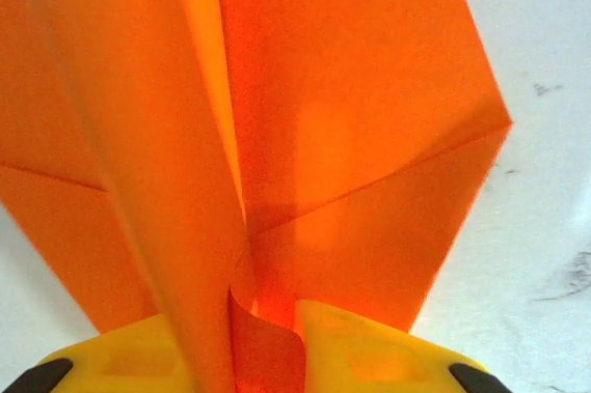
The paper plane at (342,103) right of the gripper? Yes.
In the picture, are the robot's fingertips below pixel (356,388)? No.
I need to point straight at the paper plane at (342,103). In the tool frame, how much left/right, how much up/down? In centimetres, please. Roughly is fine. 2 centimetres right / 5 centimetres up.
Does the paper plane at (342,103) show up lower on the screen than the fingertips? No.
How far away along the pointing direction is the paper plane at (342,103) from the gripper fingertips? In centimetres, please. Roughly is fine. 2 centimetres.
